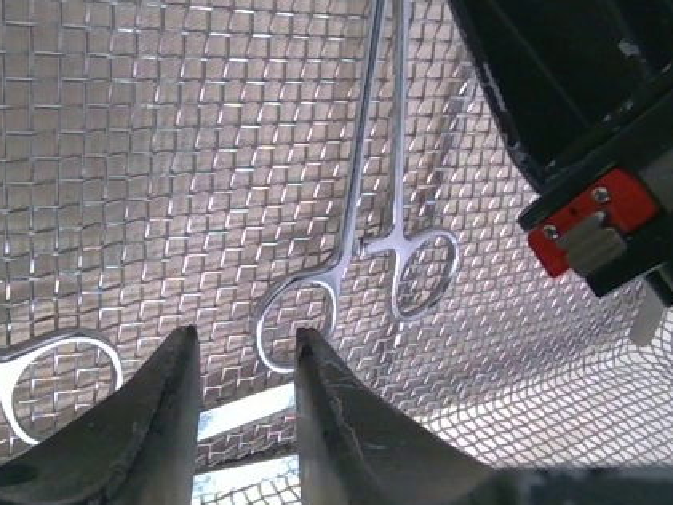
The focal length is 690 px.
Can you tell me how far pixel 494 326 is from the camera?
10.41 inches

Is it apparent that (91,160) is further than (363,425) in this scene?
Yes

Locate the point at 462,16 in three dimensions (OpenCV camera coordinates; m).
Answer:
(0.022, -0.041, 0.124)

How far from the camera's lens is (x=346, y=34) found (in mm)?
163

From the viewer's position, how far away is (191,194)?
0.505 ft

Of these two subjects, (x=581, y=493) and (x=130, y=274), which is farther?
(x=130, y=274)

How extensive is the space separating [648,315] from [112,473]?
0.993ft

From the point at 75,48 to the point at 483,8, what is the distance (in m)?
0.07

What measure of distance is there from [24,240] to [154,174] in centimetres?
3.0

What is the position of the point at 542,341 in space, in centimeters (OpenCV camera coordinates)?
(8.2, 3.6, 29.0)

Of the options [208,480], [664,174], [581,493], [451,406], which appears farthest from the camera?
[451,406]

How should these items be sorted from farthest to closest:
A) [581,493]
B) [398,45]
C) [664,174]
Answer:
[398,45] > [664,174] > [581,493]

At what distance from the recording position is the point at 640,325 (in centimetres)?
32.9

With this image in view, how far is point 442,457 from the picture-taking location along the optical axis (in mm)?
81

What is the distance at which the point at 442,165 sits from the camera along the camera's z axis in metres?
0.20

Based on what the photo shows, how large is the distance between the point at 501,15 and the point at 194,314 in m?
0.10

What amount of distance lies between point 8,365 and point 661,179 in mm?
125

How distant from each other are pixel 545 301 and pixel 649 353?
0.09 meters

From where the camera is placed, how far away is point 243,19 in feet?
0.47

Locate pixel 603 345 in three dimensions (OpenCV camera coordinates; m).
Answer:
(0.119, 0.042, 0.327)

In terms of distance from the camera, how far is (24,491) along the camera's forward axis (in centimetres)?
5.9

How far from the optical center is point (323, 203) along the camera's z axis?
181 mm
